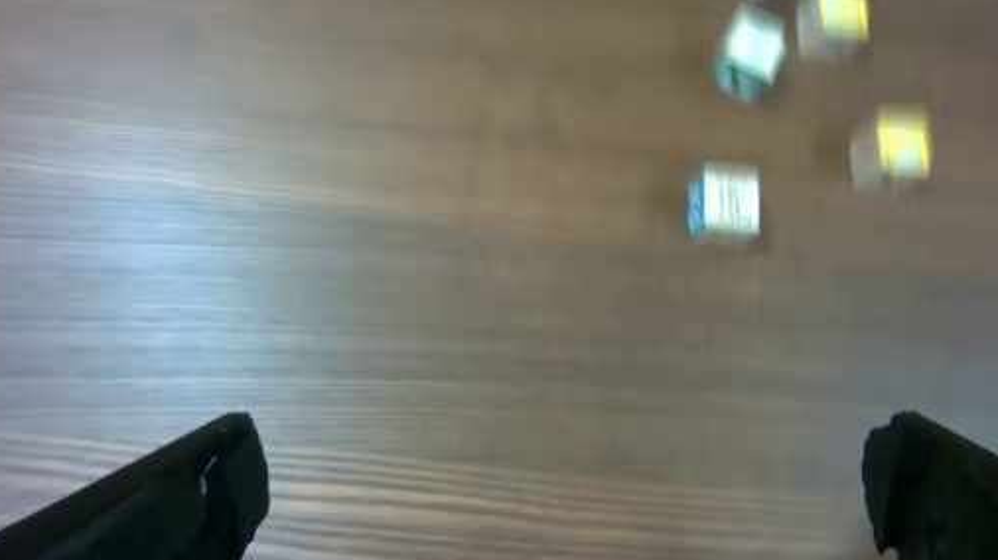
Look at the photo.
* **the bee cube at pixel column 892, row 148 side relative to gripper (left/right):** right
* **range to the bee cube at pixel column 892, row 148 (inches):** 14.0
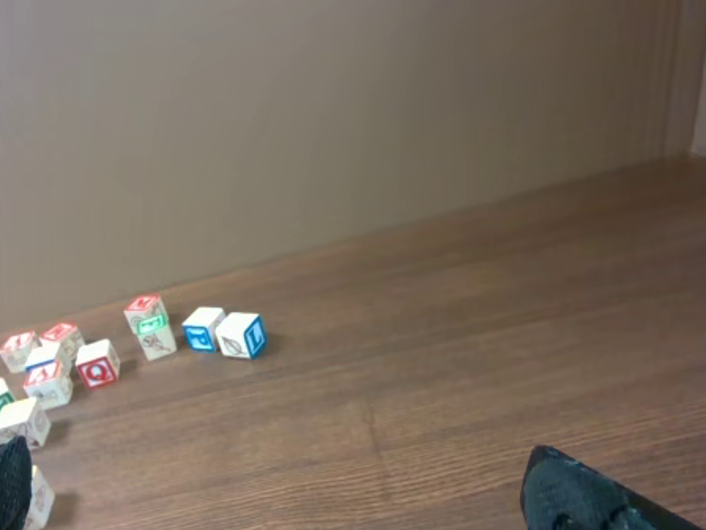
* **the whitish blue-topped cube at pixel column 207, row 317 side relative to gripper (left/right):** left
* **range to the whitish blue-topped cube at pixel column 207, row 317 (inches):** 19.0
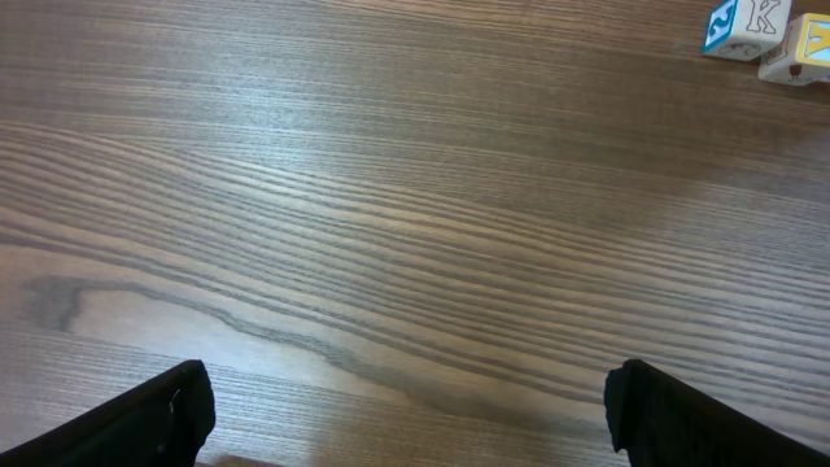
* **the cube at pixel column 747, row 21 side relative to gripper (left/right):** right
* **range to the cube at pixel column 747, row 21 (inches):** 9.8
